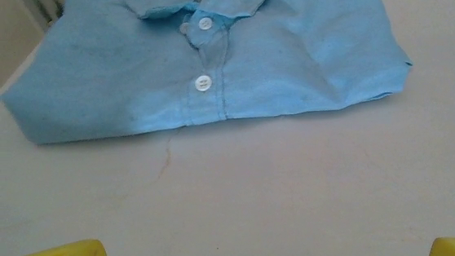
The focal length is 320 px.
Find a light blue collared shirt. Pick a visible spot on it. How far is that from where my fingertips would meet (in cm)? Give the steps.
Where the fingertips would meet: pixel (266, 255), depth ≈ 9.4 cm
Light blue collared shirt: pixel (262, 34), depth ≈ 23.7 cm
Forward = object depth - fingertip depth = 23.7 - 9.4 = 14.3 cm
Right of the fingertips ≈ -0.1 cm
Down from the fingertips ≈ -11.0 cm
Distance = √(forward² + right² + down²) = √(14.3² + (-0.1)² + (-11.0)²) = 18.0 cm
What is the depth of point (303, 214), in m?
0.177
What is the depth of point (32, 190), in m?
0.209
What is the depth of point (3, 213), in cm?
19.9
